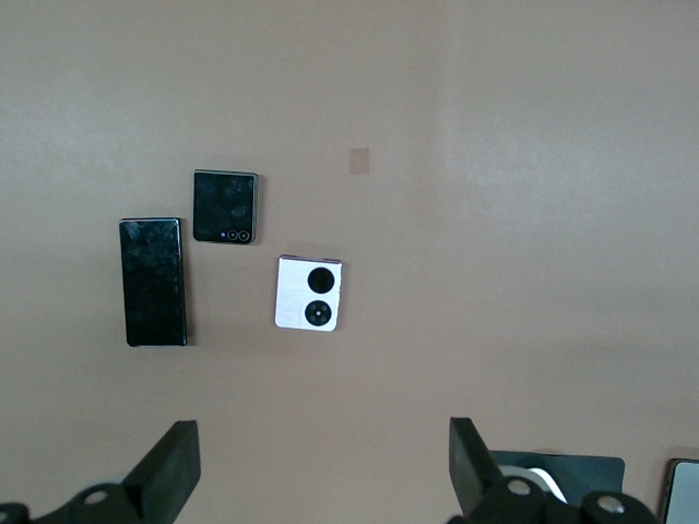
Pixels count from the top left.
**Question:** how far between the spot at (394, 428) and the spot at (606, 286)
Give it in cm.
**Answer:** Approximately 32.0 centimeters

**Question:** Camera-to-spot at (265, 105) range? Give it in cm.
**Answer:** Approximately 49.1 centimeters

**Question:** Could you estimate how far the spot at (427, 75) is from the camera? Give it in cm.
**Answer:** Approximately 48.8 centimeters

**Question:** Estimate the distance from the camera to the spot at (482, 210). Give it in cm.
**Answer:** Approximately 50.9 centimeters

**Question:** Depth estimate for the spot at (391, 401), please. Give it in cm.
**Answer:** Approximately 53.8 centimeters

